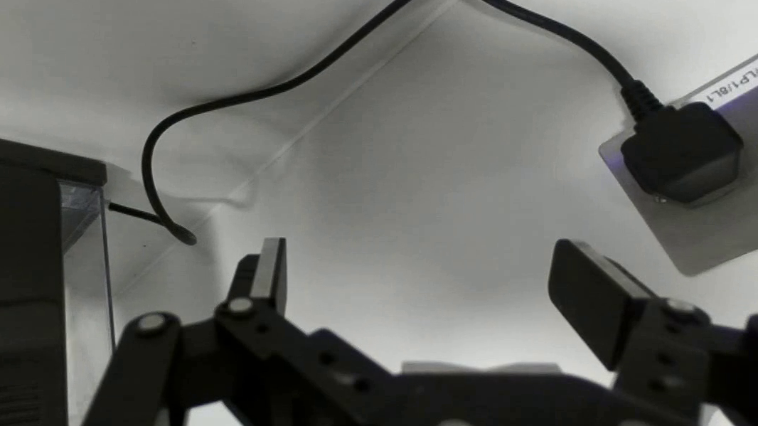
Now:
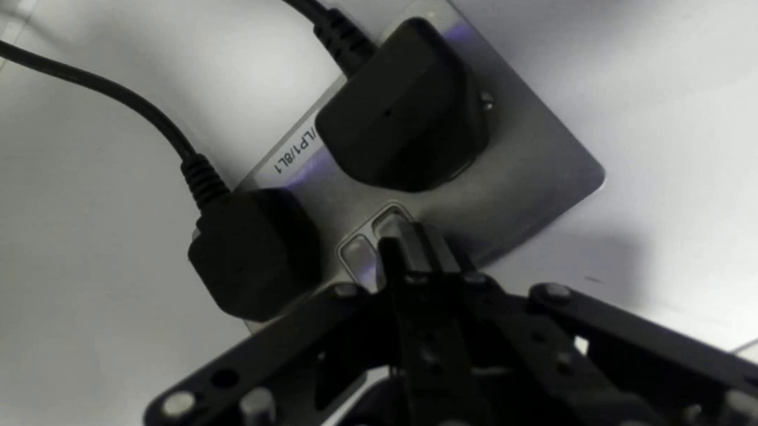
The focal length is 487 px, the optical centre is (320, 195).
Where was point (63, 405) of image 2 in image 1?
[413, 277]
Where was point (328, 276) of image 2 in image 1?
[748, 182]
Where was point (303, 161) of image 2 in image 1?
[740, 93]
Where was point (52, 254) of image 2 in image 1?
[438, 160]
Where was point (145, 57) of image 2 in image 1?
[584, 18]
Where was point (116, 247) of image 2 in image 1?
[509, 156]
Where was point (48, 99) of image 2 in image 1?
[471, 48]
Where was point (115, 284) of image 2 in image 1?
[500, 184]
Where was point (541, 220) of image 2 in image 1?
out of view
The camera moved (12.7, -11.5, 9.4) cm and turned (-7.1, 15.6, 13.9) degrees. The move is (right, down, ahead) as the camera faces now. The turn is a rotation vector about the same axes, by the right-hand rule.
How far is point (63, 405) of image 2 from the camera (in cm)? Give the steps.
Same point in image 1: (413, 277)
Lens distortion: small
With the camera's turn undone = (413, 277) rotated by (7.1, -15.6, -13.9) degrees = (289, 207)
Shift in x = 289 - 63 = 226 px
Pixels from centre = 289 - 320 = -31 px
Depth = (focal length * move right - pixels from centre * move ahead) / shift = (487 * 12.7 - (-31) * 9.4) / 226 = (6184.9 - (-291.4)) / 226 = 6476.3 / 226 = 28.7 cm
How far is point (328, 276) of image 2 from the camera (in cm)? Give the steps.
Same point in image 1: (748, 182)
Lens distortion: small
With the camera's turn undone = (748, 182) rotated by (7.1, -15.6, -13.9) degrees = (542, 55)
Shift in y = 55 - 276 = -221 px
Pixels from centre = 55 - 195 = -140 px
Depth = (focal length * move down - pixels from centre * move ahead) / shift = (487 * (-11.5) - (-140) * 9.4) / (-221) = (-5600.5 - (-1316)) / (-221) = -4284.5 / (-221) = 19.4 cm
